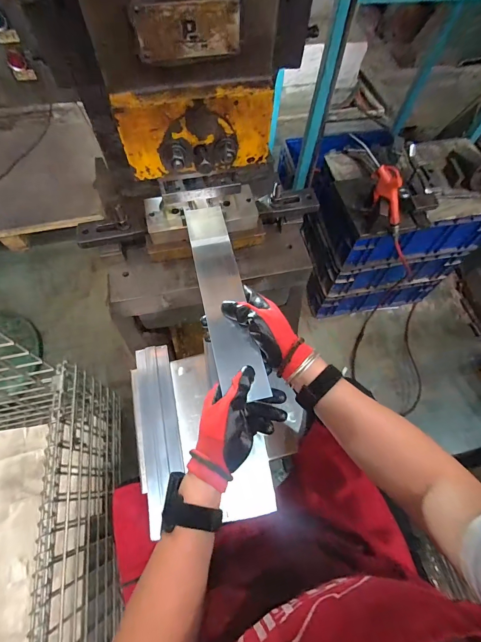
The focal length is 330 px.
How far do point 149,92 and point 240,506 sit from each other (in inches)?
22.79

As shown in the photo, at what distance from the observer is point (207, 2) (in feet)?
0.90

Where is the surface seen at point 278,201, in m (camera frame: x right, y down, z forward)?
(0.066, -0.211, 0.573)

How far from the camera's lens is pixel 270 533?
49.4 centimetres

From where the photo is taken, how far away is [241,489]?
54.5cm

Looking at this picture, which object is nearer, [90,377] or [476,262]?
[90,377]

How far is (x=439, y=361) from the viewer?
3.956 feet

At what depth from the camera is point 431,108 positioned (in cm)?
170.0

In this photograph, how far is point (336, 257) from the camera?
102.3cm

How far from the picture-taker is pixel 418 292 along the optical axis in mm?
1279

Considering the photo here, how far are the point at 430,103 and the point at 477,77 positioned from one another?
0.45m

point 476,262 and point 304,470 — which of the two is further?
point 476,262

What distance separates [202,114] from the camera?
1.241ft

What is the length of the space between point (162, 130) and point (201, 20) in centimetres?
10.2

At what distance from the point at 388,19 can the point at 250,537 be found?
103.47 inches

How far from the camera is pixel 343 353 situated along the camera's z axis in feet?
4.00

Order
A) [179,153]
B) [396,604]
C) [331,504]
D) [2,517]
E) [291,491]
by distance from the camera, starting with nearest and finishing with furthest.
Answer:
[396,604] → [179,153] → [331,504] → [291,491] → [2,517]

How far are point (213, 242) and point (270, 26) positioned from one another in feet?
0.87

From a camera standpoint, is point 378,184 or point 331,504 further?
point 378,184

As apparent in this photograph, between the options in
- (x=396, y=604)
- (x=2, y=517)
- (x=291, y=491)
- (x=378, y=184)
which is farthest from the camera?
(x=2, y=517)

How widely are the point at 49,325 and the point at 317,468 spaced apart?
1.13 m

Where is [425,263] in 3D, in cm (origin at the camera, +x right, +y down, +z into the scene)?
(62.7, -19.3, 109.9)

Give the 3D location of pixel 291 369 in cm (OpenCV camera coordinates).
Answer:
(6.4, 6.1, 40.9)
